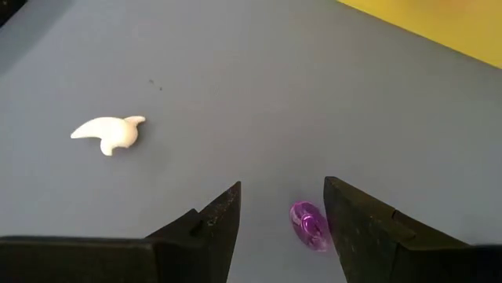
Suppose the planner flips the frame vertically. Which side, left or right, holds the pale yellow tray seen at column 459, row 23? -> right
Want the pale yellow tray seen at column 459, row 23 closer to the image centre? Push it from which side, left or right? -> right
